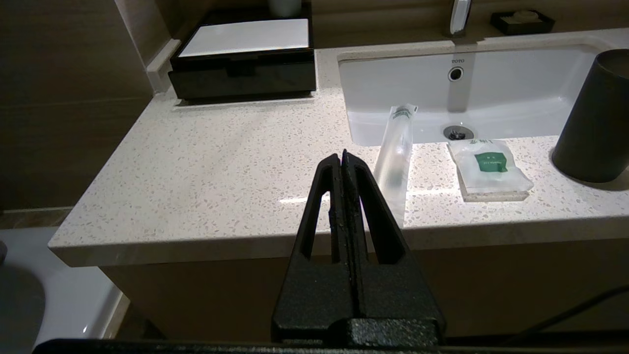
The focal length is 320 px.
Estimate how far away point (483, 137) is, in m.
0.638
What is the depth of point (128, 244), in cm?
31.2
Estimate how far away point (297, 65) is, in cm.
45.9
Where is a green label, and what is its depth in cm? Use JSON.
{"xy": [492, 160], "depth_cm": 33.1}
